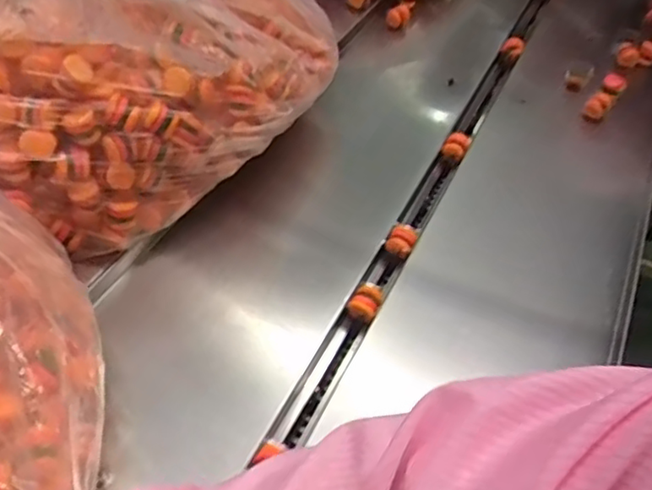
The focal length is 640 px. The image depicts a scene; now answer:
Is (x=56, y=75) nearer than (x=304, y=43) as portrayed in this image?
Yes

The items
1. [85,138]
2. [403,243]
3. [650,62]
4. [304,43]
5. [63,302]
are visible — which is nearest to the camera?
[63,302]

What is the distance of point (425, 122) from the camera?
5.459 ft

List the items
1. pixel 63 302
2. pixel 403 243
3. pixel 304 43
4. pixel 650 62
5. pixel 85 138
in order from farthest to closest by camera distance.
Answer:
pixel 650 62, pixel 304 43, pixel 403 243, pixel 85 138, pixel 63 302

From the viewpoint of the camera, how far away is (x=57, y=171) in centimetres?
59.2

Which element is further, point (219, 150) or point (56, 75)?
point (219, 150)

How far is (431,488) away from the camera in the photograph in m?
0.323

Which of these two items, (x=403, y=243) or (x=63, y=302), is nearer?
(x=63, y=302)

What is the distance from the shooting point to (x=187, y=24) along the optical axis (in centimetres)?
66.9

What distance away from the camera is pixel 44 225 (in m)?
0.627

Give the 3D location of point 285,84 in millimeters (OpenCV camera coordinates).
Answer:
(-46, -183, 730)

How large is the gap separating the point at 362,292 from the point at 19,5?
1.370 ft

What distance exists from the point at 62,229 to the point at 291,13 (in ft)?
1.279

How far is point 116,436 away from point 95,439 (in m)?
0.098

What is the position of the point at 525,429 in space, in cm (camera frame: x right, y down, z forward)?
(10.3, 9.5, 33.1)

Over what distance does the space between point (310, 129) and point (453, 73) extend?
1.518 feet

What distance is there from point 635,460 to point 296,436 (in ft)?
1.235

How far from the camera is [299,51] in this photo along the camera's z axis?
80.1 centimetres

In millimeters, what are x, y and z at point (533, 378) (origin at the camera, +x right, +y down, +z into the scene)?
(109, 70, 337)

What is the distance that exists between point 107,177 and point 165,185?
0.210 feet

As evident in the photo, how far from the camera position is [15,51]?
0.556 m

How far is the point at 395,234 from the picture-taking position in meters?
0.732

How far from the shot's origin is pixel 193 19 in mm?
670
